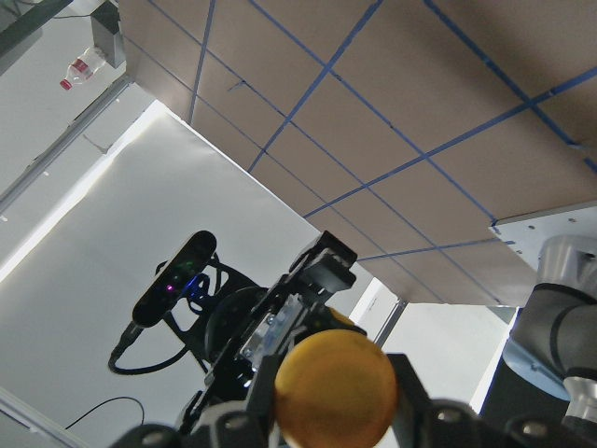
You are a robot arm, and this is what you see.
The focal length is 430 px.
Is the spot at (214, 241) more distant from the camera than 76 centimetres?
nope
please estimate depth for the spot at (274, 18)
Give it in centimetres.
Roughly 73.8 centimetres from the viewpoint.
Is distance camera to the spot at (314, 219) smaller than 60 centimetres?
nope
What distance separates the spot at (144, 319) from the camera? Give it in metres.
0.319 metres, roughly.
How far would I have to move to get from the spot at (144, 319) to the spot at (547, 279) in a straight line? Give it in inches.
approx 26.0 inches
